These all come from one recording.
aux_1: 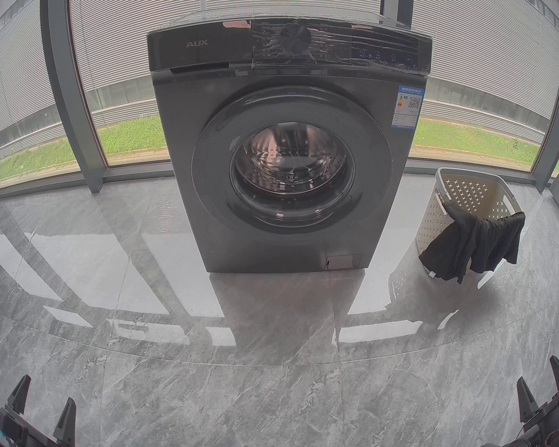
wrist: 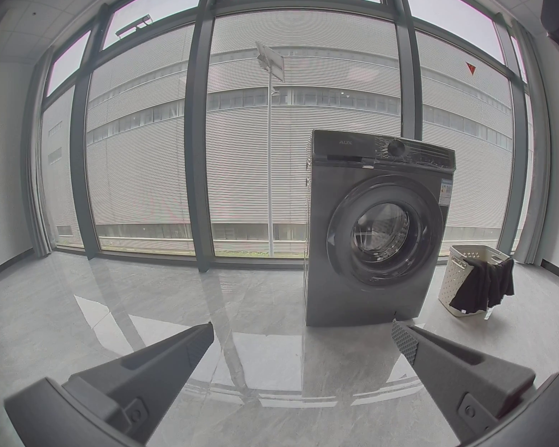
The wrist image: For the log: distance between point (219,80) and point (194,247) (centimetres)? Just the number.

120.5

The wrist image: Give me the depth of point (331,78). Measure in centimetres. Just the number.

104.2

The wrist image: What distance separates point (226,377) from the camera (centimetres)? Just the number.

55.0

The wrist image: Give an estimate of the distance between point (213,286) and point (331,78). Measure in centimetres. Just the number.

160.1

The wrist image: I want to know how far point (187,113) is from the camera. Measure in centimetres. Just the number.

104.9

